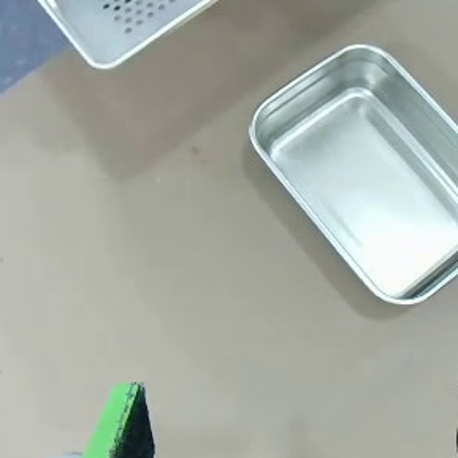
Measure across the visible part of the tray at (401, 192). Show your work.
Actual span ≈ 12.9 cm
Opposite edges: (318, 225), (446, 117)
Span in the image = √((446 - 318)² + (225 - 117)²) = 167 px
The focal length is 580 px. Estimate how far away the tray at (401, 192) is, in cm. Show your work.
Distance = focal length × actual span / span in the image = 580 × 12.9 / 167 = 44.8 cm
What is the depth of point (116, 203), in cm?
45.7
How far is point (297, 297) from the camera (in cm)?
43.3
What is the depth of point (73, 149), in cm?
47.0
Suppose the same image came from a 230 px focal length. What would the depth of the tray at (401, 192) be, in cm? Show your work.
Distance = focal length × actual span / span in the image = 230 × 12.9 / 167 = 17.8 cm
